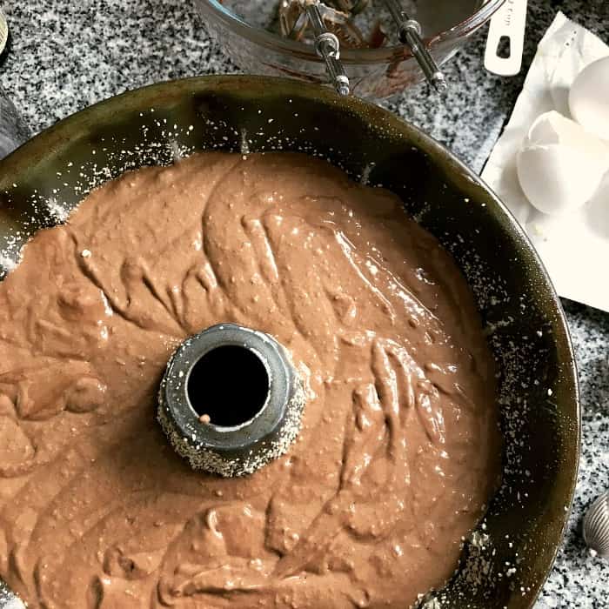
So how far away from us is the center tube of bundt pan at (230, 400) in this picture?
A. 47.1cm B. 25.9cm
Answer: A
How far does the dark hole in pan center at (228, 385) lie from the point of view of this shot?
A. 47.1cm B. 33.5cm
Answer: A
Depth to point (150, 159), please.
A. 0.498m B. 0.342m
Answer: A
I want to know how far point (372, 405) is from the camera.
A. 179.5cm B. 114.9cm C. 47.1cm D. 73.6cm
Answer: C
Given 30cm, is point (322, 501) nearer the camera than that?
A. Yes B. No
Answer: B
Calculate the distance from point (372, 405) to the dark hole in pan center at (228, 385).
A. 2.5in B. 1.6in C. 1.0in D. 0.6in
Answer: A
